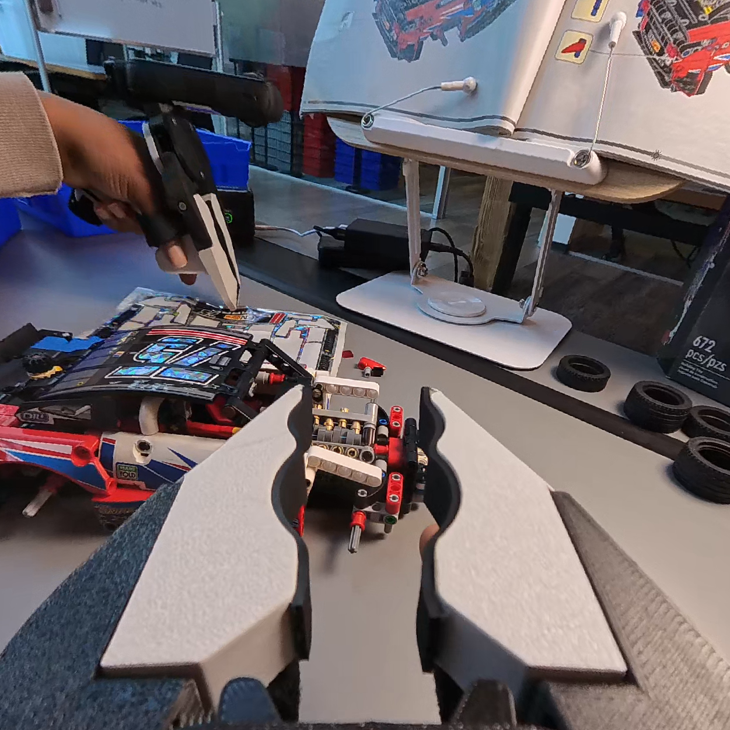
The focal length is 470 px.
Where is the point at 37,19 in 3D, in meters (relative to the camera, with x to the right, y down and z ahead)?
(-1.522, -1.554, 2.488)

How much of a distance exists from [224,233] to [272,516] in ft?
1.379

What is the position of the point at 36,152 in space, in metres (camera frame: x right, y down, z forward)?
(-0.227, -0.140, 0.354)

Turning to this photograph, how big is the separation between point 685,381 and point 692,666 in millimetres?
441

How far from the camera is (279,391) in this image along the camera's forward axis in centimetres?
26.5

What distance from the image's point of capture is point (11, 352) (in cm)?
26.8

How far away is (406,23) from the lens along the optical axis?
0.447 metres

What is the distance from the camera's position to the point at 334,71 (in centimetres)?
48.5

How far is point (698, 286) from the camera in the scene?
1.408 feet

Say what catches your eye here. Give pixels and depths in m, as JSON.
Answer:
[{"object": "instruction booklet", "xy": [719, 104], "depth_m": 0.334}]

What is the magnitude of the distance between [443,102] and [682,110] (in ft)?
0.573

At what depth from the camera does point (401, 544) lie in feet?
0.765

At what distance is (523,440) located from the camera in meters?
0.325

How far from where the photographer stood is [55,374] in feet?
0.827

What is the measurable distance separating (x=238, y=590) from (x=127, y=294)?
1.552ft
